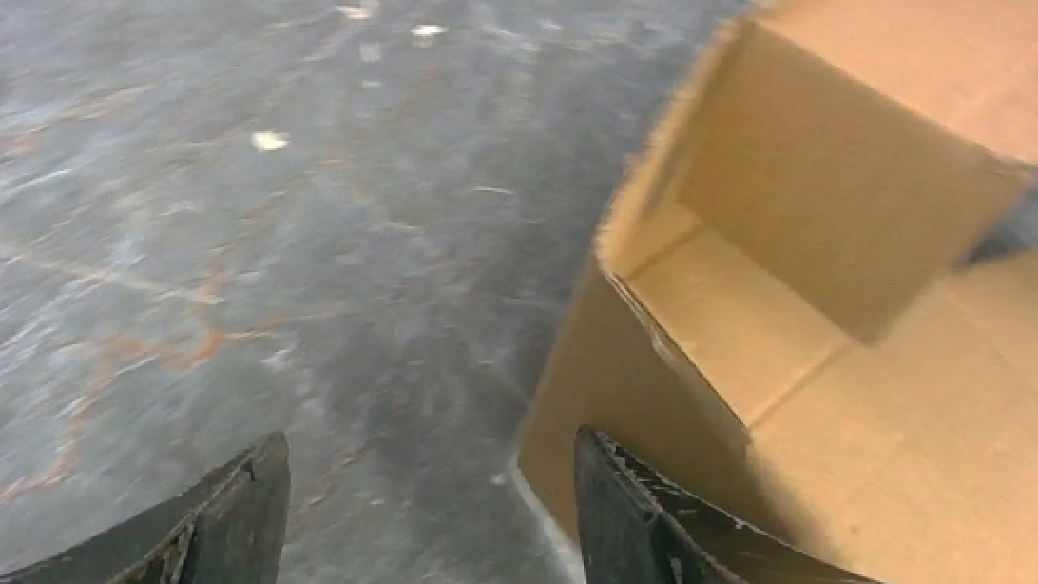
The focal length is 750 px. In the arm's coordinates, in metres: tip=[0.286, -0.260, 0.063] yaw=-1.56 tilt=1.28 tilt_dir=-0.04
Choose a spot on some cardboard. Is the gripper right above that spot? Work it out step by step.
Cardboard: pixel (782, 333)
Going straight down, the gripper lands at: (402, 508)
Offset right in the image ≈ 0.121 m
Offset up in the image ≈ 0.059 m
Image right, in the arm's axes = (cos(yaw), sin(yaw)) = (cos(-1.56), sin(-1.56)) = (0.011, -1.000)
Image up, in the arm's axes = (-sin(yaw), cos(yaw)) = (1.000, 0.011)
Move = offset right × image right + offset up × image up = 0.121 × (0.011, -1.000) + 0.059 × (1.000, 0.011) = (0.060, -0.120) m
New position = tip + move = (0.286, -0.260) + (0.060, -0.120) = (0.346, -0.380) m
Distance to move = √(0.060² + (-0.120)²) = 0.134 m
Lined up (within 0.02 m)? 0.134 ≥ 0.02, so no
